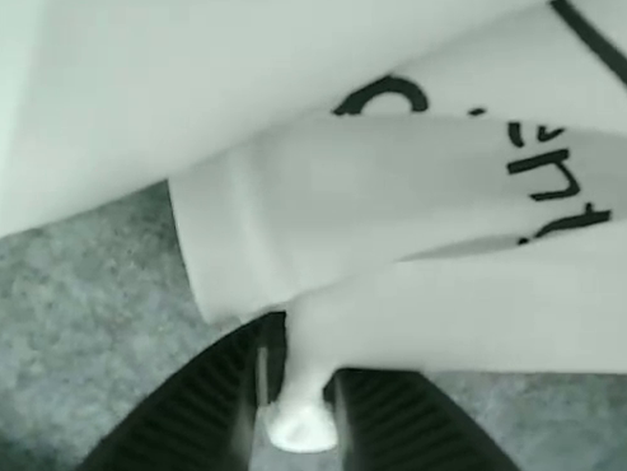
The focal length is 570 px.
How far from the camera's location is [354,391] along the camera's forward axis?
0.354 feet

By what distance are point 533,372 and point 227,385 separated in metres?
0.078

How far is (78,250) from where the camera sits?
0.396ft

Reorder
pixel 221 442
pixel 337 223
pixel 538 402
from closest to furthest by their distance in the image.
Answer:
1. pixel 221 442
2. pixel 337 223
3. pixel 538 402

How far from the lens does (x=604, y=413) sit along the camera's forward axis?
0.482 feet

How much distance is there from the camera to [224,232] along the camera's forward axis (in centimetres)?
11.5

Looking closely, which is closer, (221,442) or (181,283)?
(221,442)

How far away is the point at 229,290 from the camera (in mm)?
120

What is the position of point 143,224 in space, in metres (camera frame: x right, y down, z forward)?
(-0.035, -0.002, 0.118)

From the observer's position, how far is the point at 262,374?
0.376 feet

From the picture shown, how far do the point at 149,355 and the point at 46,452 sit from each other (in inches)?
1.60

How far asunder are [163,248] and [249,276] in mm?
19

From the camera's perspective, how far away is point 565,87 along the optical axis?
0.345 feet

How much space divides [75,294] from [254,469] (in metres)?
0.065

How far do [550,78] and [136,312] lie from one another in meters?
0.097

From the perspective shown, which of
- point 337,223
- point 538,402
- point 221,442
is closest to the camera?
point 221,442

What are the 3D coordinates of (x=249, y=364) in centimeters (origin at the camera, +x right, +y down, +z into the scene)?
(-1.2, 2.5, 11.2)

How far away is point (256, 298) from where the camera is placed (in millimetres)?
120

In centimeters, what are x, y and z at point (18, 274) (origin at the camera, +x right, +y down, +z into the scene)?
(-6.2, 0.8, 12.3)

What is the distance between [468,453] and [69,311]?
0.289 feet

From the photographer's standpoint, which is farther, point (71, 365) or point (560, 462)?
point (560, 462)

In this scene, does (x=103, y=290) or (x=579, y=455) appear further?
(x=579, y=455)

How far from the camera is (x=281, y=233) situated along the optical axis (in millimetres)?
115
